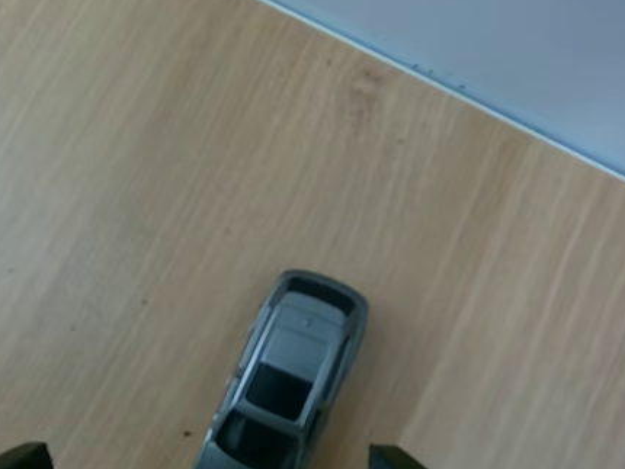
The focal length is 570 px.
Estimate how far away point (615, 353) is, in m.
0.152
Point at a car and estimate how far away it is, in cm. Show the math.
Position in the image: (278, 402)
Edges: (227, 381), (326, 423)
Apparent size = √((326 − 227)² + (423 − 381)²) = 108 px
Real size ≈ 2.6 cm
Distance = focal length × real size / apparent size = 570 × 2.6 / 108 = 13.7 cm
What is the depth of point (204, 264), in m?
0.157
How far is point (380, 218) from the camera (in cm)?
15.7
